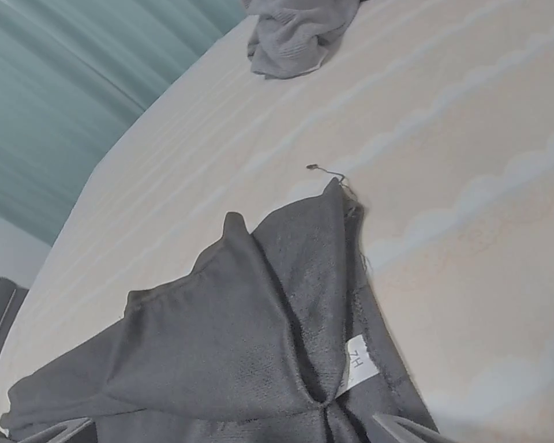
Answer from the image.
Question: How far is it from the point at (11,271) over to the point at (135,281), in cm?
Answer: approximately 244.1 cm

Question: Which is the more distant of the point at (30,40) and the point at (352,123)?
Answer: the point at (30,40)

Question: The point at (354,357) is how far from the camera, in cm?
Answer: approximately 11.7 cm

Question: At what distance from the camera does the point at (135,281) appear, in cm?
Answer: approximately 30.3 cm

Question: Next: the point at (441,38) or the point at (11,271), which is closer to the camera?
Answer: the point at (441,38)

Question: What depth would a depth sensor at the camera report for the point at (21,361), in cm?
Answer: approximately 47.0 cm

Question: Distance of the point at (354,357) relative to the point at (30,40), in cm?
Answer: approximately 206.1 cm

Question: How much is the distance from the point at (441,38) to the point at (352,123), in cm?
Answer: approximately 11.5 cm

